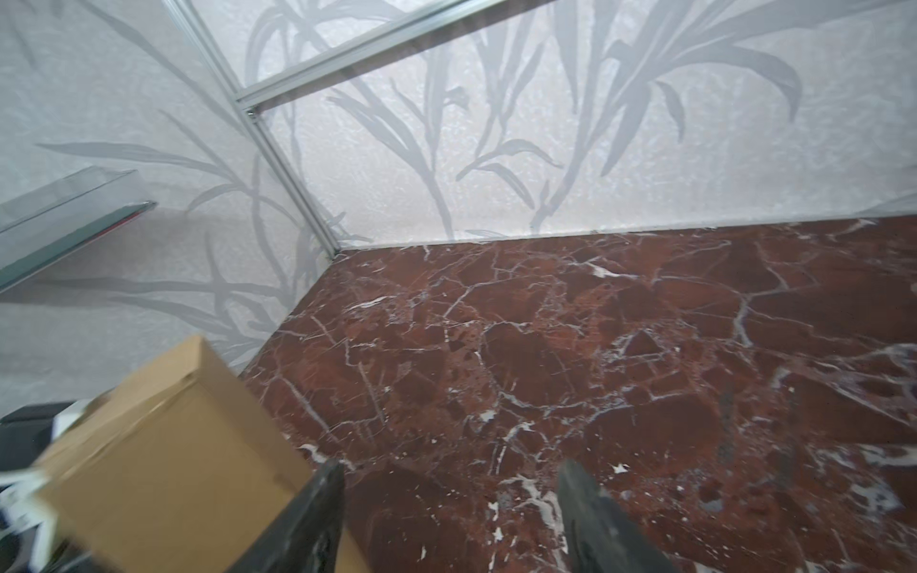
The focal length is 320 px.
Q: the cardboard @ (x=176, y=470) less than 20 cm from the end effector fingertips
(yes/no)
A: Yes.
